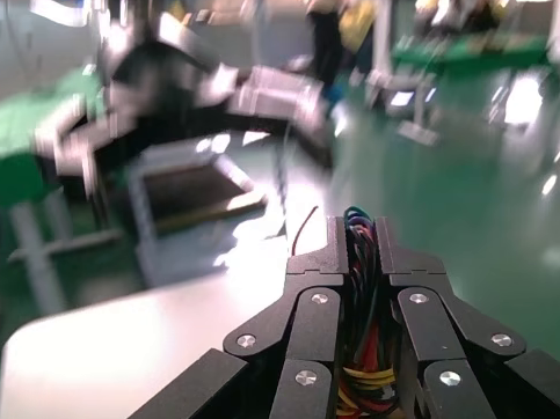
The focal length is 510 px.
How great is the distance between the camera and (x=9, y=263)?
2.538 m

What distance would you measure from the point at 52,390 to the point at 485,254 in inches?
80.14

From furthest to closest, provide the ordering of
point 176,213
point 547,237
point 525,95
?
point 525,95, point 547,237, point 176,213

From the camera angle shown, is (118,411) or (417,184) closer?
(118,411)

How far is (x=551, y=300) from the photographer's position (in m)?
1.998

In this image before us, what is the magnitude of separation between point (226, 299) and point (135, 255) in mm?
1585

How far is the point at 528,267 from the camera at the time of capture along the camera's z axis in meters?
2.218

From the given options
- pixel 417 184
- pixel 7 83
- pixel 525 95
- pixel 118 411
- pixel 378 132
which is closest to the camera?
pixel 7 83

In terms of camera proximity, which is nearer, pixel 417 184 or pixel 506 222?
pixel 506 222

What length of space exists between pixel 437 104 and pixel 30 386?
4.517 meters

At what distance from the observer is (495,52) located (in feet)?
11.682

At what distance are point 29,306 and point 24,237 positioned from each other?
0.822 meters

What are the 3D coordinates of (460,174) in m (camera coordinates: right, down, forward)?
(1.192, -0.233, 3.238)

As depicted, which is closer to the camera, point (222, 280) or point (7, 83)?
point (7, 83)

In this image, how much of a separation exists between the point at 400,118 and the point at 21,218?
3546 mm

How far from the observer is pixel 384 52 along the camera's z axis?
14.993ft

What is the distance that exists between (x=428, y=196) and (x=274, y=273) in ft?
6.971

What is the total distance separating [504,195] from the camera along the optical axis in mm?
2905

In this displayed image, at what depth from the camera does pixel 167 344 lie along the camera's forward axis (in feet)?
2.978

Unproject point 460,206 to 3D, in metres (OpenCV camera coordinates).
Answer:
(1.042, -0.017, 2.827)

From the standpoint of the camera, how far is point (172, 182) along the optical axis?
2166 mm

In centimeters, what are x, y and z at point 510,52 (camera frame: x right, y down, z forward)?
(169.2, -115.3, 358.9)

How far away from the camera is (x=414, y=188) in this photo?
3093mm
